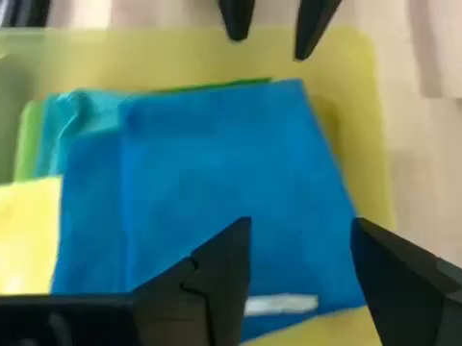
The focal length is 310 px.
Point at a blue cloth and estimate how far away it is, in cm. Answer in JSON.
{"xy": [225, 160], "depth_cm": 18.1}
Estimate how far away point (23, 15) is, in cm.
25.5
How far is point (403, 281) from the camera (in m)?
0.071
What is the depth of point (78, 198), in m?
0.169
